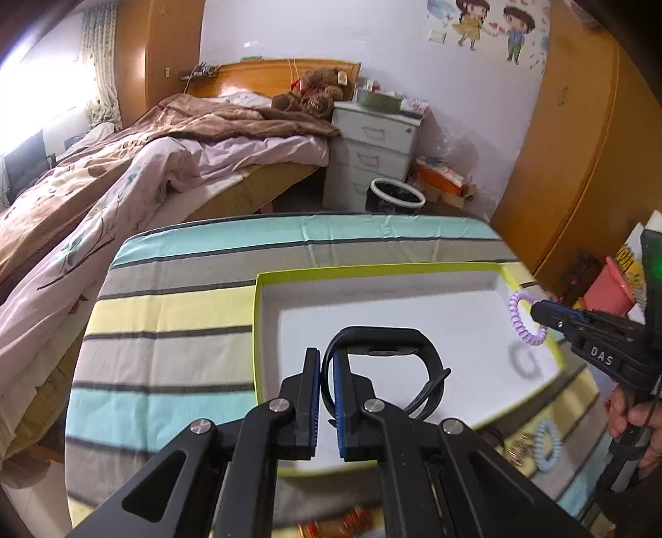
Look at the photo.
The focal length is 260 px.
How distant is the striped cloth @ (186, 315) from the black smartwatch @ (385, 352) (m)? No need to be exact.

0.17

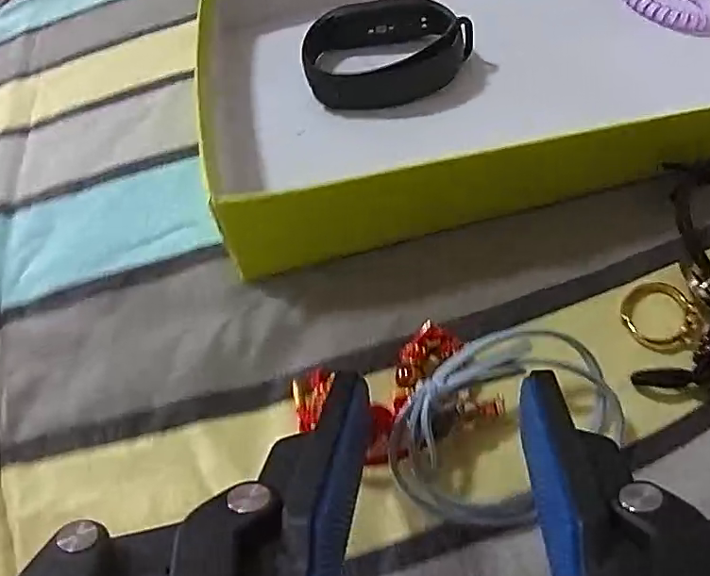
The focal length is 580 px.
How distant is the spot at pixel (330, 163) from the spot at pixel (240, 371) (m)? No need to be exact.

0.08

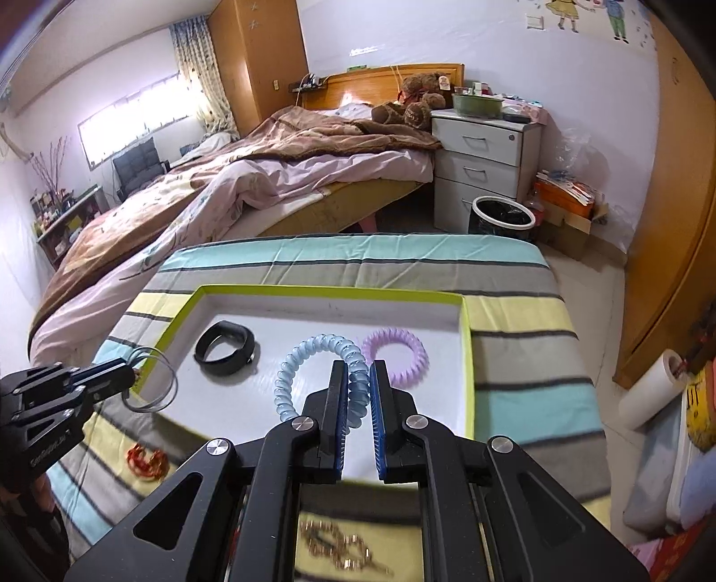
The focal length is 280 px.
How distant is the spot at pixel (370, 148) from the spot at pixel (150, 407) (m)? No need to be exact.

1.03

